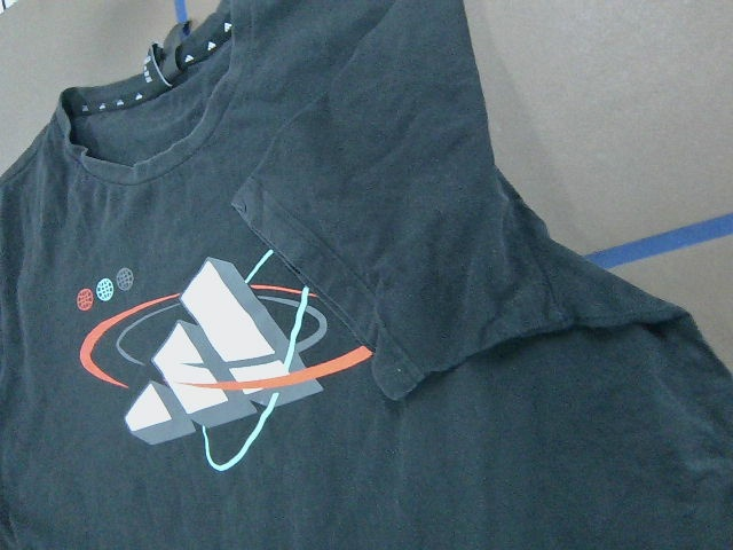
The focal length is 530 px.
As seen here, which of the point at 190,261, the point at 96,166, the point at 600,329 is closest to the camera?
the point at 600,329

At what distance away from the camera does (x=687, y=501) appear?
0.245 m

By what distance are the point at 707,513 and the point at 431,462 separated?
0.433ft

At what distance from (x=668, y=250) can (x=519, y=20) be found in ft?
0.515

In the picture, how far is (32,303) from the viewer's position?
44.5 centimetres

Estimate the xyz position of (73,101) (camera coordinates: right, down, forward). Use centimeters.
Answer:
(-25.3, -14.8, 45.5)

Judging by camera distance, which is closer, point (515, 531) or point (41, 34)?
point (515, 531)

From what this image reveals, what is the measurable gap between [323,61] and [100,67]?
8.86 inches

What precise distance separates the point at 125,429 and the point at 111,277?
11.7 cm

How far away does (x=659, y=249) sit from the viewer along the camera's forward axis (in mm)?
267

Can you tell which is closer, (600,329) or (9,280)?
(600,329)

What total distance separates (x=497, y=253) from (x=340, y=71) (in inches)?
6.57

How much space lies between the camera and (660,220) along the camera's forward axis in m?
0.268

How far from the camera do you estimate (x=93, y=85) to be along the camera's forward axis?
456 millimetres

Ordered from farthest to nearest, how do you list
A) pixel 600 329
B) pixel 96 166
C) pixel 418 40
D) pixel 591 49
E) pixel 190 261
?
pixel 96 166
pixel 190 261
pixel 418 40
pixel 591 49
pixel 600 329

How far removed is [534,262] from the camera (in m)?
0.277

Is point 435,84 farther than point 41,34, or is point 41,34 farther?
point 41,34

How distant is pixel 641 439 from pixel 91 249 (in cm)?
40.9

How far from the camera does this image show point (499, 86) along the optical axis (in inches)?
12.18

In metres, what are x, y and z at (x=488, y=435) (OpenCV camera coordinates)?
(0.065, 0.088, 0.285)

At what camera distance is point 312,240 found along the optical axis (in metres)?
0.340

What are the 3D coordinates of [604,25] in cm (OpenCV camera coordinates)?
(13.0, -13.7, 29.1)

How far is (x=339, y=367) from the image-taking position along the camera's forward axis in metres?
0.329
